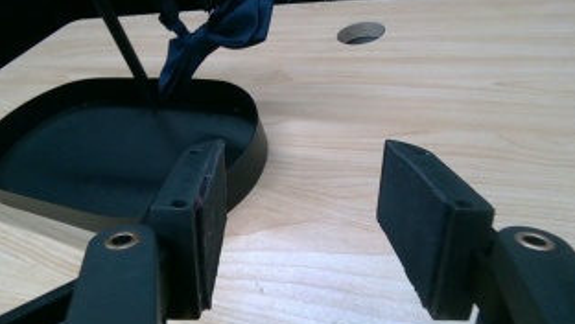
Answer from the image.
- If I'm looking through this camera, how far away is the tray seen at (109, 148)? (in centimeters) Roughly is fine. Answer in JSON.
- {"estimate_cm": 36}
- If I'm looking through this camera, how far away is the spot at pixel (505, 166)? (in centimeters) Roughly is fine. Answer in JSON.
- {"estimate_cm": 25}
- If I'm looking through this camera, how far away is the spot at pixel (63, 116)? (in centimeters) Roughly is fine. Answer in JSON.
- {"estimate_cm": 43}
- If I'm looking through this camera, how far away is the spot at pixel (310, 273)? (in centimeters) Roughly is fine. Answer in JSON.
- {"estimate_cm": 23}
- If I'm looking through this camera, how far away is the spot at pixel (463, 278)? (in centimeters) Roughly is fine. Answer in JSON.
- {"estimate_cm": 8}
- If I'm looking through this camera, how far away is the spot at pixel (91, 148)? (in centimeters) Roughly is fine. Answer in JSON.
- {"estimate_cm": 37}
